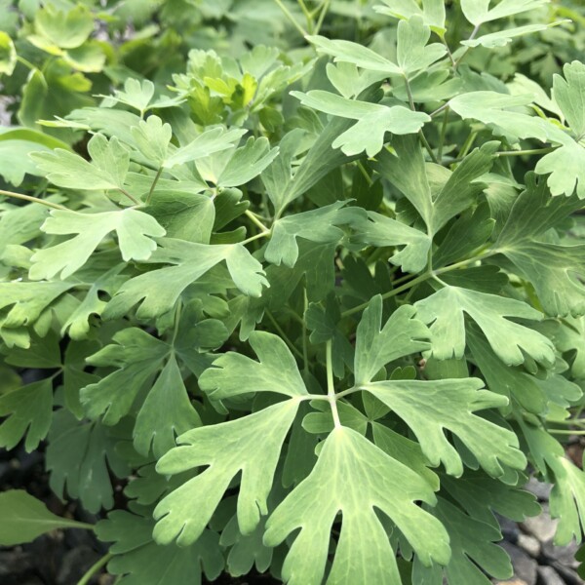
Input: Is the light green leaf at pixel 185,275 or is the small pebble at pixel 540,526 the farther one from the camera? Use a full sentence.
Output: Seen from the camera, of the light green leaf at pixel 185,275 and the small pebble at pixel 540,526 the further one is the small pebble.
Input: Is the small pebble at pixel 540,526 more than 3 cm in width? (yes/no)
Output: No
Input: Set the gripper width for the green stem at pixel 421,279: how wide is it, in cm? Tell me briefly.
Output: The green stem at pixel 421,279 is roughly 0.2 cm across.
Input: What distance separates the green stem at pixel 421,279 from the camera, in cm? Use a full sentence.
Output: The green stem at pixel 421,279 is at a depth of 30.0 cm.
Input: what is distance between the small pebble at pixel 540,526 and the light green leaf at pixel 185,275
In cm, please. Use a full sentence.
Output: The small pebble at pixel 540,526 and the light green leaf at pixel 185,275 sit about 19.2 cm from each other.
